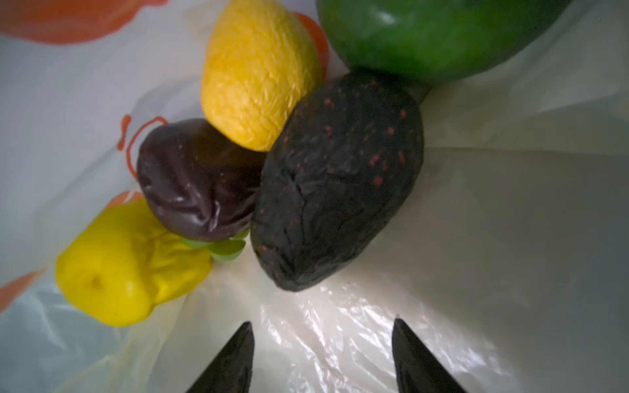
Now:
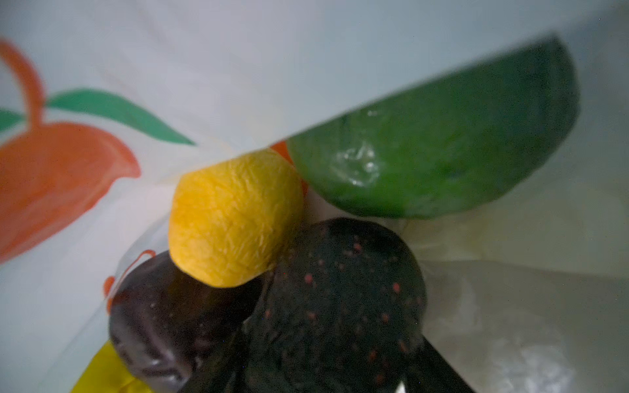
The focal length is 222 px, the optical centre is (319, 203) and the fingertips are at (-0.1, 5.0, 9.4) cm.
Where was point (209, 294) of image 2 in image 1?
[229, 151]
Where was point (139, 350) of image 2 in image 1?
[165, 186]
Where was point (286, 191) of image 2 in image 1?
[313, 61]
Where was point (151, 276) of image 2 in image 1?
[176, 129]
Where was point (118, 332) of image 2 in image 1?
[147, 170]
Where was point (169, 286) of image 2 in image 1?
[194, 137]
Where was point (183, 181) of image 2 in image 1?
[221, 23]
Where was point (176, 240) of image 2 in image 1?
[214, 86]
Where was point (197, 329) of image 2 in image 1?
[218, 176]
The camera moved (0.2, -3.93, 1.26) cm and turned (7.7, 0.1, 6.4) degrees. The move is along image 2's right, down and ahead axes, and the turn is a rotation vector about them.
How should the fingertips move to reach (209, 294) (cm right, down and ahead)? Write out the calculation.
Same point in image 1: (229, 151)
Lens distortion: small, but non-square pixels can throw off triangulation
Depth by eye ≈ 9.2 cm
Right of the camera ≈ -4.6 cm
Down from the camera ≈ 3.5 cm
Offset = (right, down, depth) - fingertips = (-4.6, 3.5, 9.2) - (-0.1, 5.0, 9.4) = (-4.5, -1.5, -0.2) cm
Between the fingers? maybe
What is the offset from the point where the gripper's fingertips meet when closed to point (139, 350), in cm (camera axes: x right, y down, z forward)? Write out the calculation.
Same point in image 1: (165, 186)
Lens distortion: small, but non-square pixels can throw off triangulation
Depth by eye ≈ 8.3 cm
Right of the camera ≈ -6.8 cm
Down from the camera ≈ 5.1 cm
Offset = (right, down, depth) - fingertips = (-6.8, 5.1, 8.3) - (-0.1, 5.0, 9.4) = (-6.7, 0.1, -1.1) cm
Between the fingers? no
